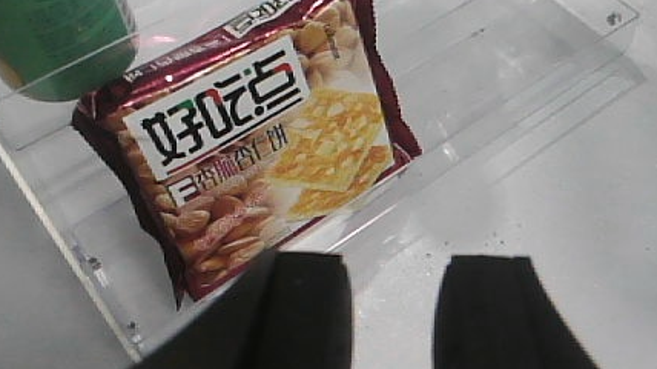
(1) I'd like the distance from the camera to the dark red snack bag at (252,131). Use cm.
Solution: About 33.8cm.
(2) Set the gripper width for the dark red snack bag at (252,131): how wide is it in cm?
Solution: About 13.2cm.
